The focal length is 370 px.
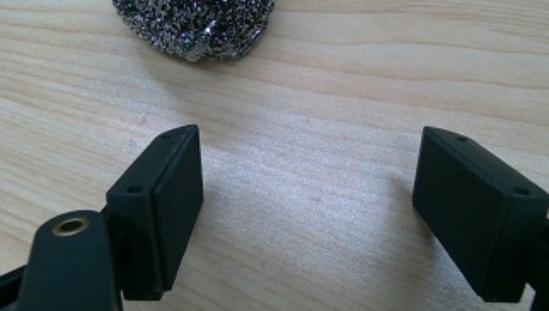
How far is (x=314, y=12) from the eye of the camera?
0.143m

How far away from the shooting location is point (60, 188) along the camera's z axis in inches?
4.39

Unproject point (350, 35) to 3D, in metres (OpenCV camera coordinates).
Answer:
(0.029, -0.046, 0.138)

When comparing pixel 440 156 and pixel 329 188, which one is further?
pixel 329 188

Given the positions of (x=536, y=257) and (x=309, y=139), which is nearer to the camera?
(x=536, y=257)

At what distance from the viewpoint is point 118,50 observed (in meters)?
0.134

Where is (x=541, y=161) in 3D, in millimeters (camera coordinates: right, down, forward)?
(85, 2, 116)

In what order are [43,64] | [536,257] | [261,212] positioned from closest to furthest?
[536,257] < [261,212] < [43,64]

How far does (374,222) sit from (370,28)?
0.250 ft

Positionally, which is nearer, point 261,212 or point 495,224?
point 495,224

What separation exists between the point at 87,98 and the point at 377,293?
0.109m

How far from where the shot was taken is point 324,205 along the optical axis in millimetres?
109

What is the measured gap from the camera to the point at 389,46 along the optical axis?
0.136 m

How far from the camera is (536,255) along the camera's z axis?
65 mm

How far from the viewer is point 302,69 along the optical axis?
5.15 inches

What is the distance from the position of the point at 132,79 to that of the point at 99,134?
23 millimetres

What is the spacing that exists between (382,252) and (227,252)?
0.140 feet

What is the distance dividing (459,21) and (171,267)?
138 mm

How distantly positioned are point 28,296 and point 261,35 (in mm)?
107

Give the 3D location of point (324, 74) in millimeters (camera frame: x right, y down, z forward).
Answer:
(18, -29, 130)

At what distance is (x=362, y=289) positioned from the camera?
0.324 ft

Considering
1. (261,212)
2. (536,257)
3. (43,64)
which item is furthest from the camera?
(43,64)

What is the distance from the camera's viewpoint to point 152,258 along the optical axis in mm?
67
